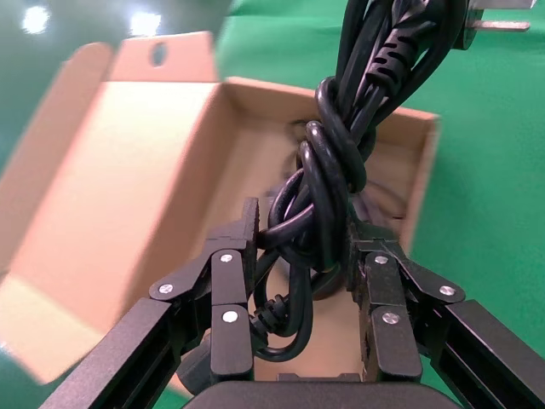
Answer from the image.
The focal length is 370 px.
Operator: I want to know how far the box at x=129, y=170 is from the camera. I need it in mm. Roughly is fine.
Robot: 340 mm
Operator: closer to camera: the surface at x=206, y=119 or the surface at x=42, y=146?
Robot: the surface at x=206, y=119
Operator: In this picture, how far from the camera is the surface at x=530, y=233 in mm? Roughly is fine.
Robot: 268 mm
Operator: please estimate depth for the surface at x=428, y=177
I need it in mm. Roughly is fine.
Robot: 299 mm
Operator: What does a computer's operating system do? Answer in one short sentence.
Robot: It manages the computer's hardware and lets other programs run.
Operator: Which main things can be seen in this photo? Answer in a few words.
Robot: Gripper, bundled black cord, open cardboard box, green surface
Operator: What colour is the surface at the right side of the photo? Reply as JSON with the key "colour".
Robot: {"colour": "green"}
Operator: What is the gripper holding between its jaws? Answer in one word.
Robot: Cable
